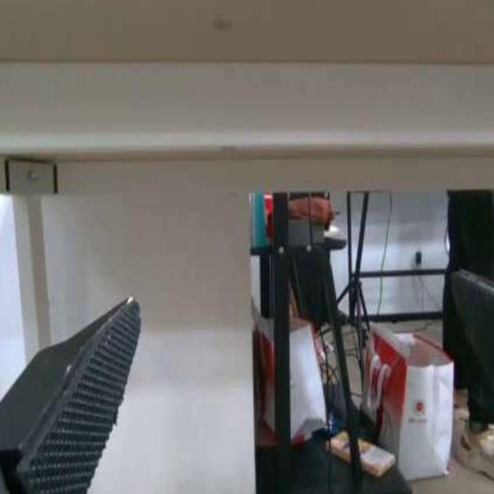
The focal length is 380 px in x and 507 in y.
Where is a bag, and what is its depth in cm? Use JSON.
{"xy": [407, 399], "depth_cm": 112.6}
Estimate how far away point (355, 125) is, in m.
0.28
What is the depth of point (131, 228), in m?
0.81
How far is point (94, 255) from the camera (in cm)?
81.1
